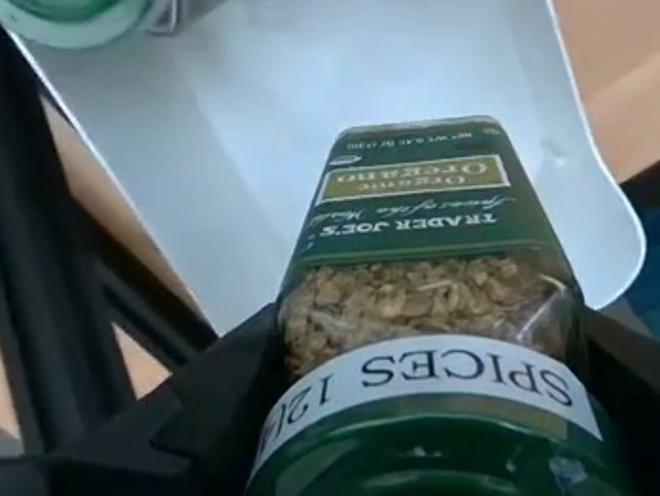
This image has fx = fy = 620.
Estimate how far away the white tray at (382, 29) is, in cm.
22.5
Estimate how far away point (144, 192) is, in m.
0.209
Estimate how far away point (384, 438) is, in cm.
6.0
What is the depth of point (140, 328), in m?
0.287
